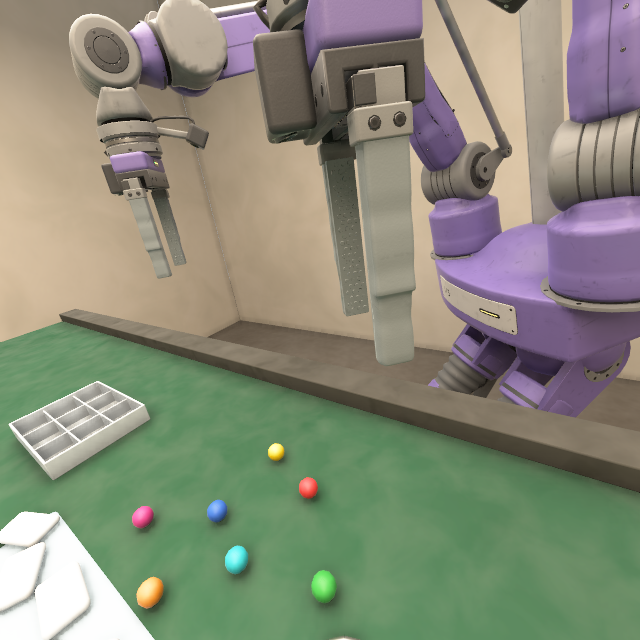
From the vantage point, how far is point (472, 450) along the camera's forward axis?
0.33 meters

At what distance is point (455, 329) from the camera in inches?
72.55

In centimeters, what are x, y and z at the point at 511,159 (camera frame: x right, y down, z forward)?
(81.6, -68.4, 140.6)

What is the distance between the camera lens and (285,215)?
2.23 meters

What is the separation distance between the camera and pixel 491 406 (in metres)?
0.35

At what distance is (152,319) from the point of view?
2.35 m

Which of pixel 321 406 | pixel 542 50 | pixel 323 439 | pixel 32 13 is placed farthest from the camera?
pixel 32 13

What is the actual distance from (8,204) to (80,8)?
3.899 feet

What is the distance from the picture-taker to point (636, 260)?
0.38 metres

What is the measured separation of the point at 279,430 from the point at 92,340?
683mm

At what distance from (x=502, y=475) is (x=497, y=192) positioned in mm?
1516

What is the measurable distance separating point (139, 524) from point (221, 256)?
2.65m

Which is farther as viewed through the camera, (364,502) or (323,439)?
(323,439)

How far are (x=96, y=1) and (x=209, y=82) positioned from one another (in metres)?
2.40

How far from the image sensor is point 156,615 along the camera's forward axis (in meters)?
0.24

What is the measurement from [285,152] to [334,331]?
1.21 meters

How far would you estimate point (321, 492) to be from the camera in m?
0.31

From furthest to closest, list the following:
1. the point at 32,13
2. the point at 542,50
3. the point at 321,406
the point at 32,13 > the point at 542,50 > the point at 321,406

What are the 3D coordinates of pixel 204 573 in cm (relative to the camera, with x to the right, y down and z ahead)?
(-9.1, 20.0, 26.1)

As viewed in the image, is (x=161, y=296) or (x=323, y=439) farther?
(x=161, y=296)

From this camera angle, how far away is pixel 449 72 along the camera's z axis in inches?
55.71

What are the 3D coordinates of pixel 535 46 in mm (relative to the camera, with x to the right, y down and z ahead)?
(319, -404, 488)

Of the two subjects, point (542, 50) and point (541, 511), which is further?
point (542, 50)
